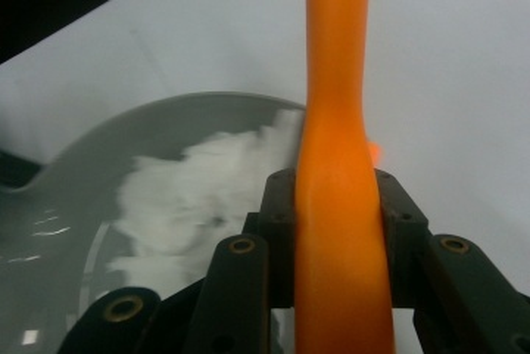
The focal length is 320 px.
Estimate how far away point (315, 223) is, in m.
0.080
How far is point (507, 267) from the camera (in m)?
0.132
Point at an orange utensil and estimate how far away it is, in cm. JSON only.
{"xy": [342, 298], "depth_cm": 6.9}
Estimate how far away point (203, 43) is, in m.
0.218
